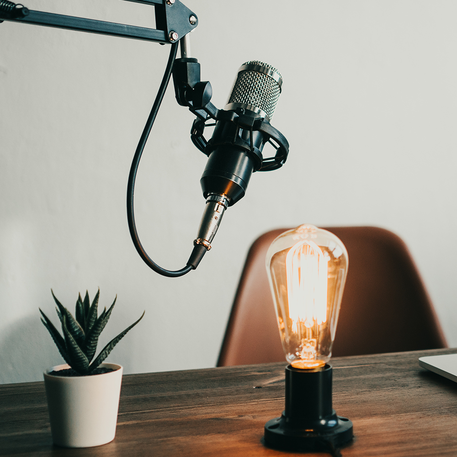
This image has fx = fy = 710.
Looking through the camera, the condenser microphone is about 659 mm away.
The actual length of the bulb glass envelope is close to 131 mm.
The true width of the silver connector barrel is 18 mm.
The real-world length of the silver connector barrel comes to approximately 50 mm.
